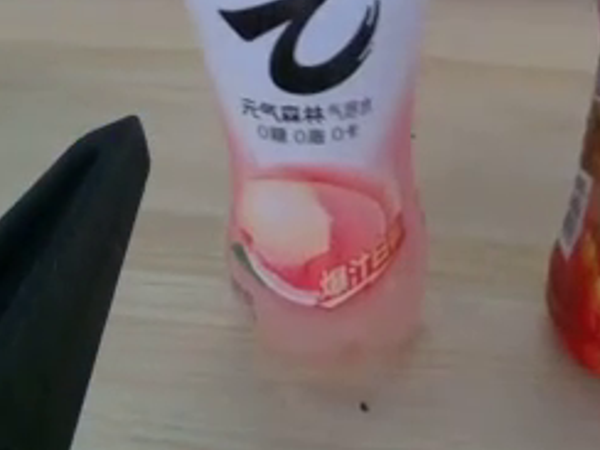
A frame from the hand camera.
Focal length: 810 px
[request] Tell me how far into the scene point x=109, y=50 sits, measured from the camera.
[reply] about 475 mm
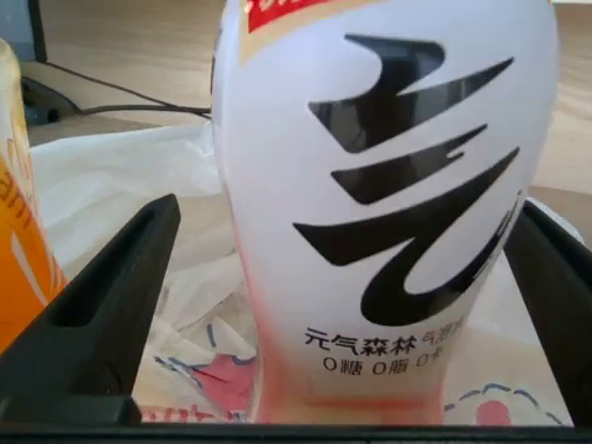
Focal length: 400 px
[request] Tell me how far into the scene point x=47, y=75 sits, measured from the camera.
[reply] about 542 mm
